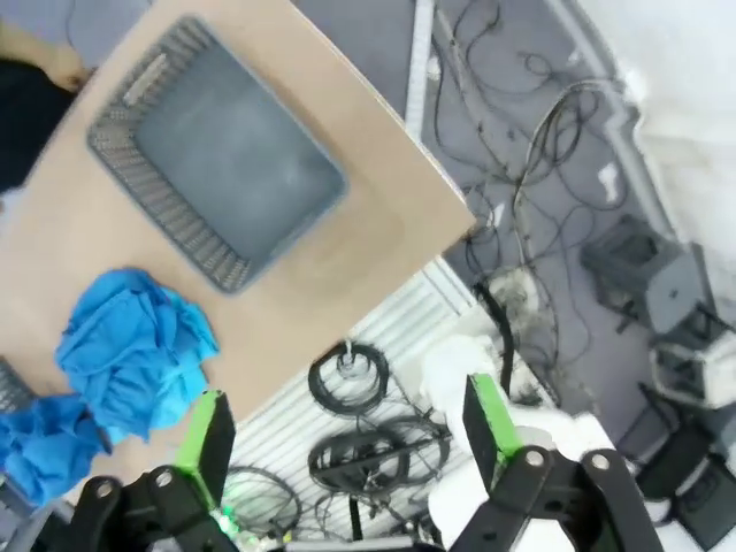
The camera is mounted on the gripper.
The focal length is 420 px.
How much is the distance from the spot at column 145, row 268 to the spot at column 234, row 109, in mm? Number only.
294
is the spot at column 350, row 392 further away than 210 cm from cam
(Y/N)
N
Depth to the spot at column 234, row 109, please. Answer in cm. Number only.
54.5
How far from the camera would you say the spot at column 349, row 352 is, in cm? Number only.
83.6
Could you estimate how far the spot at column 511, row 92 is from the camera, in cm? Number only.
135.6
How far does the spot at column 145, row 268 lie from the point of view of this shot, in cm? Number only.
62.1
